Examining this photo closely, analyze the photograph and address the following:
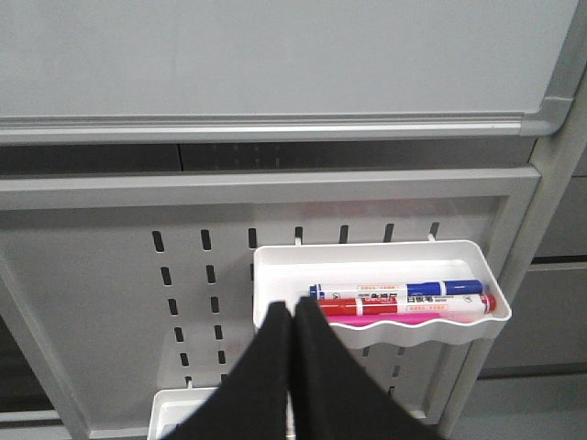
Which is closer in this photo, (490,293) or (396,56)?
(396,56)

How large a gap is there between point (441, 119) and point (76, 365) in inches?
16.76

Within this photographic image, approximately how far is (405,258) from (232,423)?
1.147 feet

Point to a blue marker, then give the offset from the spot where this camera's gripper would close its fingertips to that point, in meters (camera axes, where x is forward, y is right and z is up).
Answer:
(393, 290), offset (0.251, 0.079, -0.034)

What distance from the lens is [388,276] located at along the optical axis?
383mm

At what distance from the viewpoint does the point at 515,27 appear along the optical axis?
288 mm

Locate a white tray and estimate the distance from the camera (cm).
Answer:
[275, 266], 38.5 cm

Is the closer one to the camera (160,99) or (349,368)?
(349,368)

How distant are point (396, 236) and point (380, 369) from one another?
206mm

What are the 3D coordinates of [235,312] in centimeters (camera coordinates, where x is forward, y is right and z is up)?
(44.0, -6.0, -10.0)

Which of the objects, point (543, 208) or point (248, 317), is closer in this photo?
point (543, 208)

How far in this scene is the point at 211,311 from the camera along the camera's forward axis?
1.433 ft

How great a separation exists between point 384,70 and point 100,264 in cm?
27.9

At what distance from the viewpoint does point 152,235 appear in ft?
1.217

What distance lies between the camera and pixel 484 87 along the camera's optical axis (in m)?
0.312

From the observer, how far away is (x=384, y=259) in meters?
0.396

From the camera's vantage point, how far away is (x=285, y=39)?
0.919ft

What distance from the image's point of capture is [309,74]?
296 millimetres

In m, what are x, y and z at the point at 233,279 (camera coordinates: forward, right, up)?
(0.412, -0.058, -0.063)
